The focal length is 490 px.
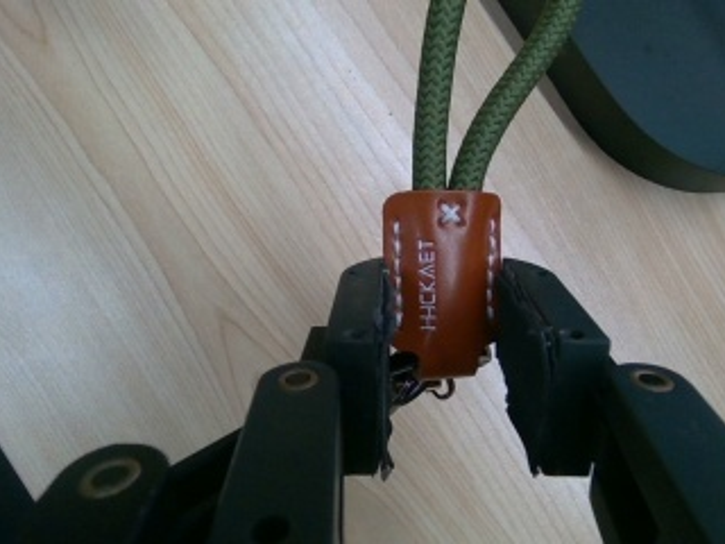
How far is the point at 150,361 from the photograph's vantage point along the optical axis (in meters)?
0.212

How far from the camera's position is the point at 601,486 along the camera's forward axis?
7.0 cm

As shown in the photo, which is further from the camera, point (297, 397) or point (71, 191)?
point (71, 191)

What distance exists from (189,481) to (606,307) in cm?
20.2

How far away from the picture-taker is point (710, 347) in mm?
215

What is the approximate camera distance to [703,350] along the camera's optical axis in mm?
215

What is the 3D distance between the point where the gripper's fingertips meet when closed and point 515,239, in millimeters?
120

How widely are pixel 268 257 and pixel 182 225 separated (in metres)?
0.039

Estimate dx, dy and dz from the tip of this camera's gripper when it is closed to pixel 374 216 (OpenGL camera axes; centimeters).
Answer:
(-1.2, 3.1, -10.7)

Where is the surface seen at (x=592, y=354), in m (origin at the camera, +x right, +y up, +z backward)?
(0.034, -0.012, -0.071)

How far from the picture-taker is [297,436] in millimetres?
60

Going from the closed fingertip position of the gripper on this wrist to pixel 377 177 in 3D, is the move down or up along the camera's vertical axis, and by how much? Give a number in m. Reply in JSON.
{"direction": "up", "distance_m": 0.048}

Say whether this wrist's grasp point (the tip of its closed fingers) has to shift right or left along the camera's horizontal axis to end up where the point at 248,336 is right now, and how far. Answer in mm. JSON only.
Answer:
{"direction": "left", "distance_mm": 66}

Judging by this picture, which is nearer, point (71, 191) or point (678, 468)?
point (678, 468)

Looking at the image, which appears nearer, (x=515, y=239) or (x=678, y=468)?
(x=678, y=468)

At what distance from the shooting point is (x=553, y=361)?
0.073 meters

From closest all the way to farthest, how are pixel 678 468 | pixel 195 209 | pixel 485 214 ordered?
pixel 678 468
pixel 485 214
pixel 195 209

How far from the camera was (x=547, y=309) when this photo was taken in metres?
0.080

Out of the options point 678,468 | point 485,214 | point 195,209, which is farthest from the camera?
point 195,209

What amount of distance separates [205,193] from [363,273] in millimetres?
144

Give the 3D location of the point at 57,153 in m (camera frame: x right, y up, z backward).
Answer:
(-0.129, 0.051, -0.219)

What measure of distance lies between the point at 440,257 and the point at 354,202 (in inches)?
5.14

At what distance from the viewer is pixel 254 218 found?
0.713 feet

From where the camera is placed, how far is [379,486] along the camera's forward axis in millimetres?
209

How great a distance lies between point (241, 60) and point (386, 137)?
73 mm

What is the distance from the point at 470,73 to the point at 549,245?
87 millimetres

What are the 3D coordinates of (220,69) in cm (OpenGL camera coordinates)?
(-6.2, 9.0, -22.2)
